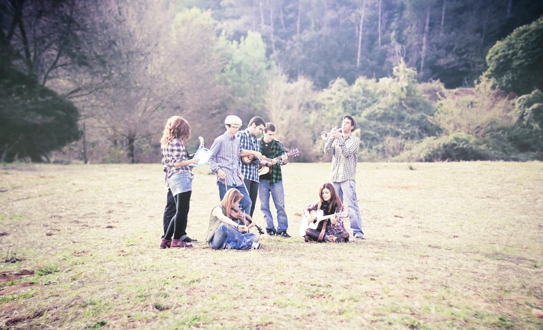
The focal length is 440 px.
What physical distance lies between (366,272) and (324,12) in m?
61.9

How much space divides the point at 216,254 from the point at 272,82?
3020 cm

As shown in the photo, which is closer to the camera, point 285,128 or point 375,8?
point 285,128

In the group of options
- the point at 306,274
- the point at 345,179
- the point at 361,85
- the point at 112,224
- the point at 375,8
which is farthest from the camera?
the point at 375,8

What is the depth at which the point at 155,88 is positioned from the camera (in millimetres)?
27641

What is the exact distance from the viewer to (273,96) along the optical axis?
31609mm

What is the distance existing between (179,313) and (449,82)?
48457mm

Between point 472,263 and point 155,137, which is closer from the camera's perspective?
point 472,263

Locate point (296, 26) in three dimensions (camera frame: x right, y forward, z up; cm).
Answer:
(351, 6166, 1950)

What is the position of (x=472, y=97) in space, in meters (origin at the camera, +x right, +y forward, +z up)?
(13.25, 28.77, 4.47)

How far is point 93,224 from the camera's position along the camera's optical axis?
909 cm

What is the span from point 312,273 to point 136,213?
21.5 ft

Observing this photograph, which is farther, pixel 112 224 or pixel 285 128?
pixel 285 128

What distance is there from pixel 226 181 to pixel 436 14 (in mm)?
53678

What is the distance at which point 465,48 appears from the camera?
47.3 m

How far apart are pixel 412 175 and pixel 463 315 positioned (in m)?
12.3

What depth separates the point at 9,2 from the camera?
2447cm

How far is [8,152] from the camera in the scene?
22562mm

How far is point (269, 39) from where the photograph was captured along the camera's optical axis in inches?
2322

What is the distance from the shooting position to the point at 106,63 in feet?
82.6

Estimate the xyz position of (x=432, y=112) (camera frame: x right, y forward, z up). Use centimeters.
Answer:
(1127, 3052, 363)

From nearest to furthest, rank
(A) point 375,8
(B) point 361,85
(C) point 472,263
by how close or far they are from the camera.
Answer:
(C) point 472,263 < (B) point 361,85 < (A) point 375,8

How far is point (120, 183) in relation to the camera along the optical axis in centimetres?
1469
